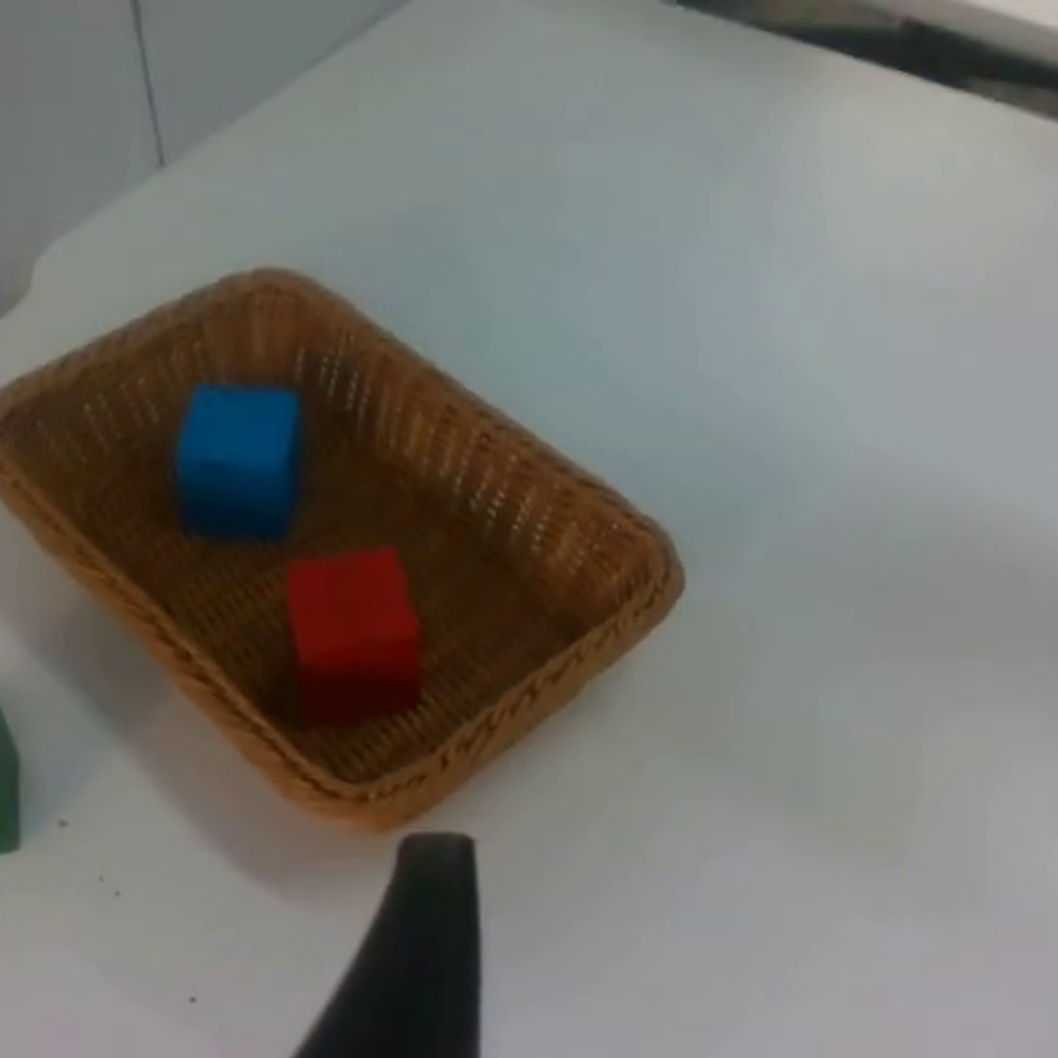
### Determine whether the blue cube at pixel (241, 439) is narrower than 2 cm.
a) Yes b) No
b

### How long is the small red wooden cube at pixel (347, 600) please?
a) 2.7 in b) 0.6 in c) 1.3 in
a

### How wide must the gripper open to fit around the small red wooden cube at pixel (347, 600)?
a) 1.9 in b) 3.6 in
a

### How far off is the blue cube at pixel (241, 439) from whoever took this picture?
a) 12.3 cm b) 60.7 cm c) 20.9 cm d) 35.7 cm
b

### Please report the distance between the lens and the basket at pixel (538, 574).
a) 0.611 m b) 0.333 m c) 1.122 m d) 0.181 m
a

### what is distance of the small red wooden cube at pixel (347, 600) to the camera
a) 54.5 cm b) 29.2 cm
a

